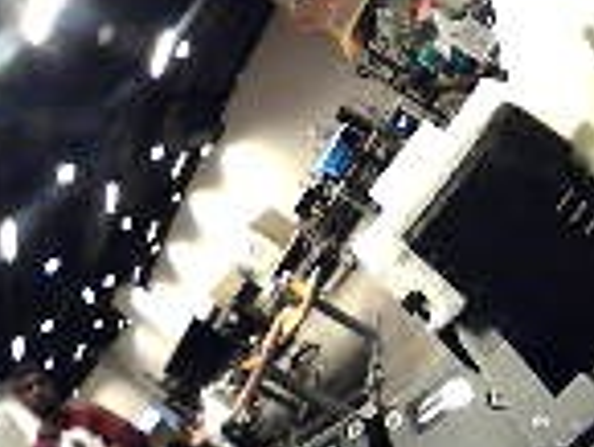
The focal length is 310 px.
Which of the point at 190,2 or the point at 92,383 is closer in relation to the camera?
the point at 190,2

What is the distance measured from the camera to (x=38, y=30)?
177.7 cm

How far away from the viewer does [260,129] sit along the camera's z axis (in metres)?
5.841

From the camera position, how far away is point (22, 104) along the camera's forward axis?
2.408 metres

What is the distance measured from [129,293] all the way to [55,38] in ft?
20.299

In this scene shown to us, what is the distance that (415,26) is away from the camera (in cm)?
94.9

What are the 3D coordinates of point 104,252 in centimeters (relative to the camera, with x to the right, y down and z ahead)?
(-361.4, 66.1, 532.8)

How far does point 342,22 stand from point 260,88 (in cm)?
439.7

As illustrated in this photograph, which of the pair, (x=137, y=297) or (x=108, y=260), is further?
(x=137, y=297)

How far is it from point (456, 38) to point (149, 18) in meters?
3.885

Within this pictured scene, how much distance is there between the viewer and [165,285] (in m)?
6.998

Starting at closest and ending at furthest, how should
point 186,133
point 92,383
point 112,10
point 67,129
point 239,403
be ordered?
point 239,403 → point 112,10 → point 67,129 → point 186,133 → point 92,383

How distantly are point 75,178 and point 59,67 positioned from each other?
168.4cm

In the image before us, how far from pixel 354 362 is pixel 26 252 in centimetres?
450.5

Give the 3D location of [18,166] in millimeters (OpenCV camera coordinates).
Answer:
(-3271, -518, 2792)

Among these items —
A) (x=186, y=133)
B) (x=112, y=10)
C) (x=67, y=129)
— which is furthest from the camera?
(x=186, y=133)

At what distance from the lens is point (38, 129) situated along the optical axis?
9.118 feet

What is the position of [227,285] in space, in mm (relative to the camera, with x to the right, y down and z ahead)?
(-1368, 1247, 6126)

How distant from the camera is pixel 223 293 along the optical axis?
6.118m

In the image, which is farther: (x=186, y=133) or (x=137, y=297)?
(x=137, y=297)

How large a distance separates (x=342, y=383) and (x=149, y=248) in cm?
571.5

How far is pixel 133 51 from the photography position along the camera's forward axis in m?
3.278

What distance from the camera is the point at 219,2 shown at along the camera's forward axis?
12.861 ft
